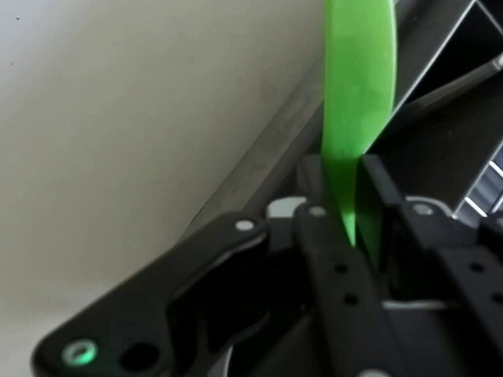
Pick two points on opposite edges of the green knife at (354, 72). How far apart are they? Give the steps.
Actual span ≈ 2.2 cm
Edges: (324, 72), (396, 72)
Apparent span = 396 - 324 = 72 px
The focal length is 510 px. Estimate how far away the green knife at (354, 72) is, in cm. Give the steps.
Distance = focal length * actual span / apparent span = 510 * 2.2 / 72 = 15.6 cm
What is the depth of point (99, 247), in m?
0.324
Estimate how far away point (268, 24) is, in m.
0.345
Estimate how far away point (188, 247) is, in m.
0.113
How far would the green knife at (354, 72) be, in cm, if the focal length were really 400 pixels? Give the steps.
Distance = focal length * actual span / apparent span = 400 * 2.2 / 72 = 12.2 cm
